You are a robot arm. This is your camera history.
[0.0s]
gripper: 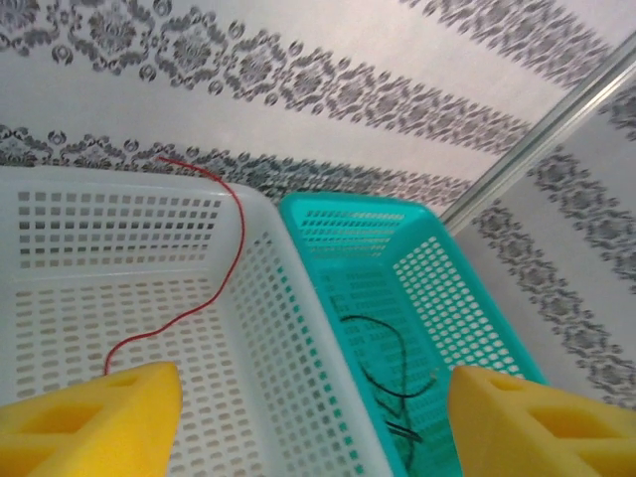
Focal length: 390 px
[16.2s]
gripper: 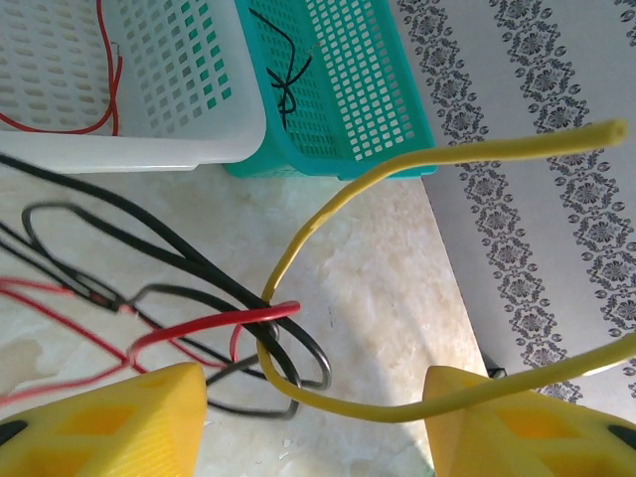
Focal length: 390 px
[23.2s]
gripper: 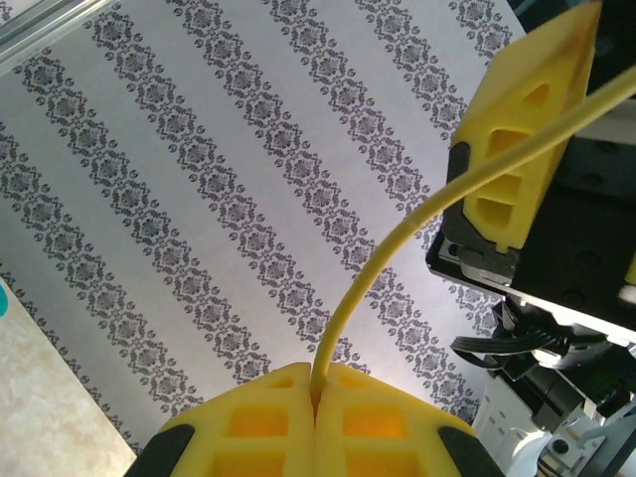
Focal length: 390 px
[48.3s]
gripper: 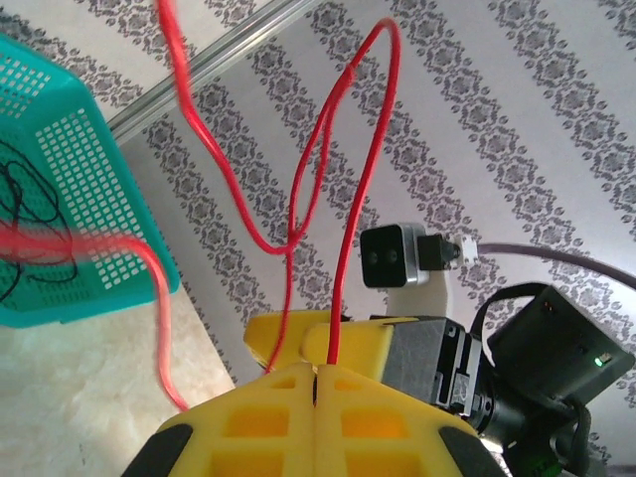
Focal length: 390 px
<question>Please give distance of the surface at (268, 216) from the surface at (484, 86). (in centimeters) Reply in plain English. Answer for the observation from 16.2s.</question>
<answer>Just about 46.9 cm.</answer>
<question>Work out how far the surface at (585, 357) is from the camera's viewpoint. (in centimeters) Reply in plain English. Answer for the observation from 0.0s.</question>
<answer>About 61.8 cm.</answer>
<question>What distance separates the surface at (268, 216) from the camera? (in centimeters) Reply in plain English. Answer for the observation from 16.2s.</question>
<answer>38.1 cm.</answer>
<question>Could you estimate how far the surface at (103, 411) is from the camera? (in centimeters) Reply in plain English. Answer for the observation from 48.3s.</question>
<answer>It's 44.4 cm away.</answer>
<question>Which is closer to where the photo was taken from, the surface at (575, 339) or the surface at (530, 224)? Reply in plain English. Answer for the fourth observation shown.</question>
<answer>The surface at (575, 339) is the nearer one.</answer>
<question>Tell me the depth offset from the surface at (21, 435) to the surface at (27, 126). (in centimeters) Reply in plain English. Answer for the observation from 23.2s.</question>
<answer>by 18.3 cm</answer>
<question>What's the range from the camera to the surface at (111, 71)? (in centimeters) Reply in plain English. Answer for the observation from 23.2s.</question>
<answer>Its depth is about 63.8 cm.</answer>
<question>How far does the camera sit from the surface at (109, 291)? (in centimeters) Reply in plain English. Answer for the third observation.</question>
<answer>65.6 cm.</answer>
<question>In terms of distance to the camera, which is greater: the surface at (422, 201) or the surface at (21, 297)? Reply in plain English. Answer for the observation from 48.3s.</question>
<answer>I think the surface at (422, 201).</answer>
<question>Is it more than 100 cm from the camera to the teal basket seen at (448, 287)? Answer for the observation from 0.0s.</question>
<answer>No</answer>
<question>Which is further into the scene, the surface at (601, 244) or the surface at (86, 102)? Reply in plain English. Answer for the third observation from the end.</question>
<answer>I'd go with the surface at (601, 244).</answer>
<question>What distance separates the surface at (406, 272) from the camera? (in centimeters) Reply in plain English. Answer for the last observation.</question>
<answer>23.7 cm from the camera.</answer>
